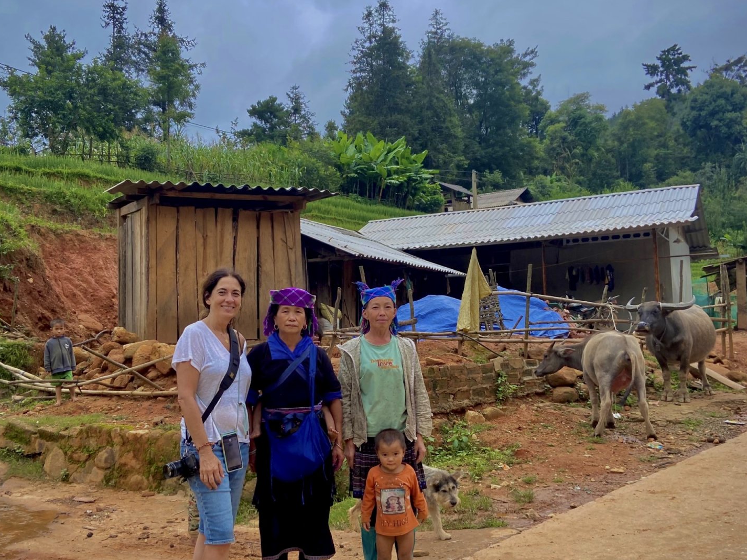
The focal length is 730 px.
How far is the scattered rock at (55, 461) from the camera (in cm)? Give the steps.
Edges: (55, 446), (55, 479)
True size: about 32.8 cm
Size in pixels = 479 - 446 = 33 px
Depth = focal length * true size / size in pixels = 730 * 32.8 / 33 = 725.6 cm
